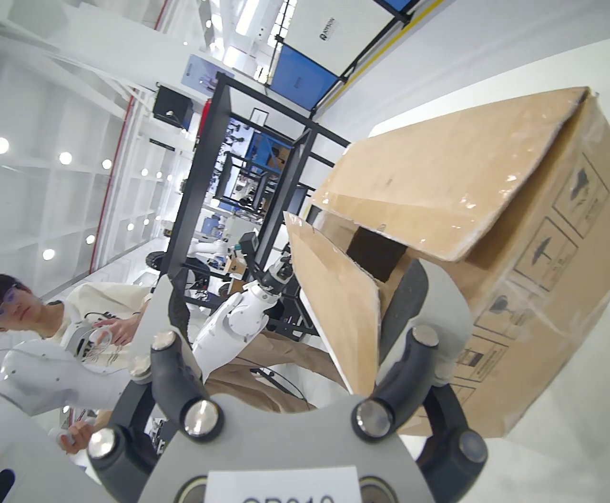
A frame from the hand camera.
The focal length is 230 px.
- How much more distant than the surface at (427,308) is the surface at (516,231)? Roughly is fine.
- 4 centimeters
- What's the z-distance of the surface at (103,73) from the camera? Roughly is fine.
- 351 centimeters
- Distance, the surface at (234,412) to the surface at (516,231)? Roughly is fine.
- 16 centimeters
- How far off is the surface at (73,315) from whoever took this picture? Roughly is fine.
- 84 centimeters
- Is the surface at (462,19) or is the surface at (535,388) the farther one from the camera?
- The surface at (462,19)
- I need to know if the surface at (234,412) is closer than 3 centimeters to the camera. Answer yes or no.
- No
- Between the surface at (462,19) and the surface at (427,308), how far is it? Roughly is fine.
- 203 centimeters
